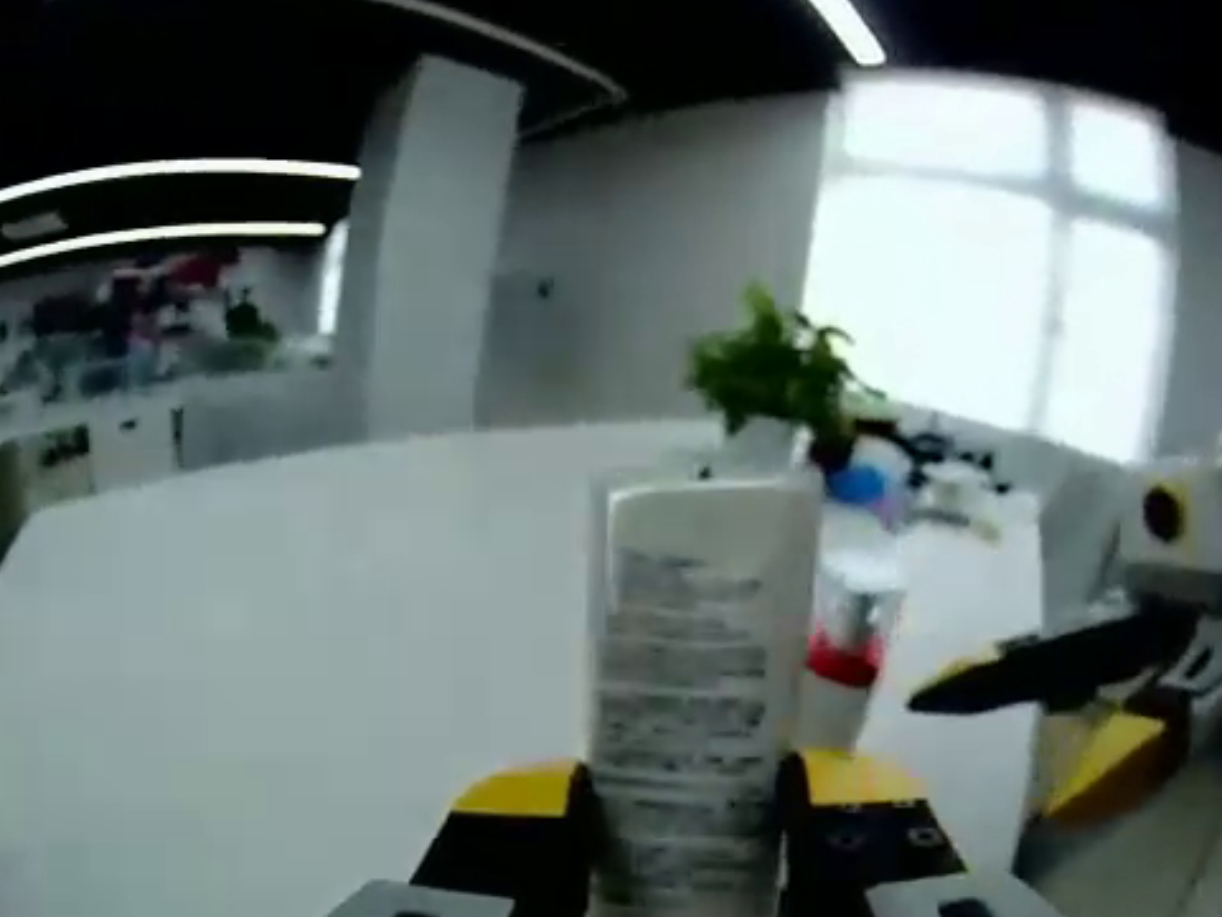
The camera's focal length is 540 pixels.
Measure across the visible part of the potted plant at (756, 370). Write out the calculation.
Actual size ≈ 35.6 cm
Edge pixels: (699, 338), (852, 424)
Size in the image = √((852 - 699)² + (424 - 338)²) = 176 px
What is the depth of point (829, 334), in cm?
100.8
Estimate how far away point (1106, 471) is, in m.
1.506
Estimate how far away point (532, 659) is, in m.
0.400
